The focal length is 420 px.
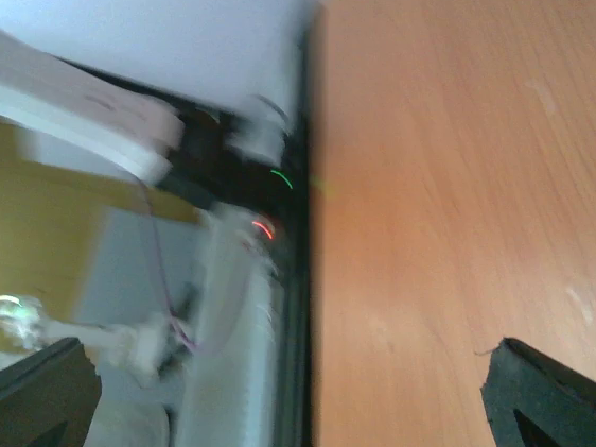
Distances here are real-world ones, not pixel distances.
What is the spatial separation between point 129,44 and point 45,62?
1.271ft

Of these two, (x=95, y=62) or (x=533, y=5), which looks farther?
(x=95, y=62)

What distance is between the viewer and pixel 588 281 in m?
0.153

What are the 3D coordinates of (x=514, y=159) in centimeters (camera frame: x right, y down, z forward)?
(10.1, -3.0, 19.5)

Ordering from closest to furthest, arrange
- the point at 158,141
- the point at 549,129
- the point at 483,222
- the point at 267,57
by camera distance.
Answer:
the point at 549,129 < the point at 483,222 < the point at 158,141 < the point at 267,57

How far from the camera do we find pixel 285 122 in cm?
57.7

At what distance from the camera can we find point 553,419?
0.237 feet

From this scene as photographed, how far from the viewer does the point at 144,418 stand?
857mm

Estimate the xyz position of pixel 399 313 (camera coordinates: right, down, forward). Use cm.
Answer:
(6.0, 5.3, 24.9)

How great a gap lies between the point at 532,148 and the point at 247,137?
0.682 metres

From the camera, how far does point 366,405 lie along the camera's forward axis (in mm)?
258

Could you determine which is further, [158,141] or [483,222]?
[158,141]

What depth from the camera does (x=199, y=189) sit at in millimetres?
404

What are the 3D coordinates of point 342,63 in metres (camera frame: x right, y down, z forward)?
(0.046, -0.168, 0.433)

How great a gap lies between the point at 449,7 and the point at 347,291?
0.207m

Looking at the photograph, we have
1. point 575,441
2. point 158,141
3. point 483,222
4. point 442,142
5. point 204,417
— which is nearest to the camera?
point 575,441

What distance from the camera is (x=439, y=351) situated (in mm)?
212

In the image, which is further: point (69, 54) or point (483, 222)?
point (69, 54)

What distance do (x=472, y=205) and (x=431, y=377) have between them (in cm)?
9.0

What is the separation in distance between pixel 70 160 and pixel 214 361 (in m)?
0.610

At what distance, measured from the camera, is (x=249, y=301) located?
544 mm

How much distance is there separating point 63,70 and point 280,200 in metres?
0.235

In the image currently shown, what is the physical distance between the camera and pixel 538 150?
7.26 inches
